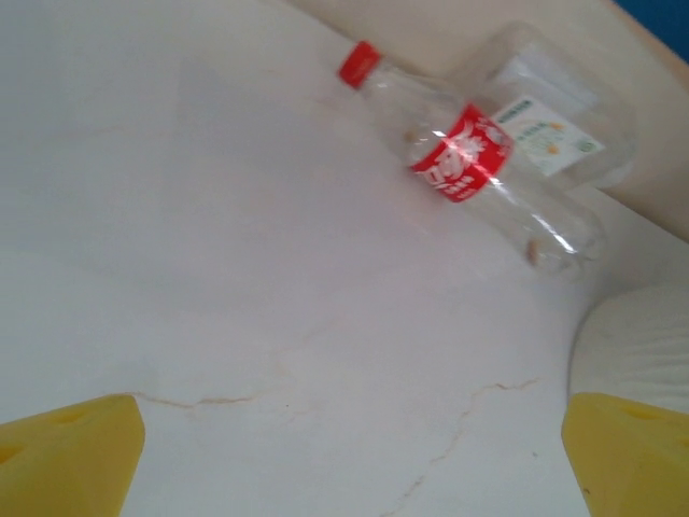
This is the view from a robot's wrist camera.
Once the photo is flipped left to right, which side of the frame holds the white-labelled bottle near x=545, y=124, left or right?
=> left
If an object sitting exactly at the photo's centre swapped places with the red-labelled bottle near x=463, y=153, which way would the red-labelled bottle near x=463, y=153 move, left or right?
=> left
